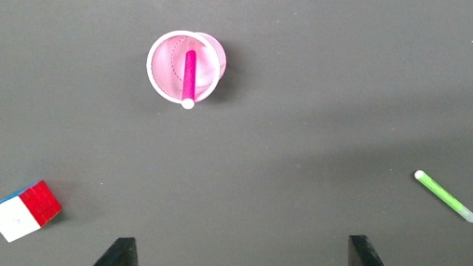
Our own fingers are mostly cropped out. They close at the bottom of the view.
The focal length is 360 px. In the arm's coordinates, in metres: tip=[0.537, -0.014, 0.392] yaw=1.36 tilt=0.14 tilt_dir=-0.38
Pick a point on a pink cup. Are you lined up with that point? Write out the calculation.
Pink cup: pixel (166, 61)
Going straight down, the gripper lands at: (266, 105)
Offset right in the picture ≈ -0.138 m
Offset up in the picture ≈ 0.071 m
Picture right, in the arm's axes = (cos(yaw), sin(yaw)) = (cos(1.36), sin(1.36)) = (0.209, 0.978)
Picture up, in the arm's axes = (-sin(yaw), cos(yaw)) = (-0.978, 0.209)
Move = offset right × picture right + offset up × picture up = -0.138 × (0.209, 0.978) + 0.071 × (-0.978, 0.209) = (-0.098, -0.120) m
Target = tip + move = (0.537, -0.014) + (-0.098, -0.120) = (0.439, -0.134) m
Length of the move = √((-0.098)² + (-0.120)²) = 0.155 m
Lined up (within 0.02 m)? 0.155 ≥ 0.02, so no
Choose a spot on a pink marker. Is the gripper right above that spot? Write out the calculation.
Pink marker: pixel (191, 55)
Going straight down, the gripper lands at: (266, 105)
Offset right in the picture ≈ -0.100 m
Offset up in the picture ≈ 0.079 m
Picture right, in the arm's axes = (cos(yaw), sin(yaw)) = (cos(1.36), sin(1.36)) = (0.209, 0.978)
Picture up, in the arm's axes = (-sin(yaw), cos(yaw)) = (-0.978, 0.209)
Move = offset right × picture right + offset up × picture up = -0.100 × (0.209, 0.978) + 0.079 × (-0.978, 0.209) = (-0.098, -0.081) m
Target = tip + move = (0.537, -0.014) + (-0.098, -0.081) = (0.439, -0.095) m
Length of the move = √((-0.098)² + (-0.081)²) = 0.127 m
Lined up (within 0.02 m)? 0.127 ≥ 0.02, so no
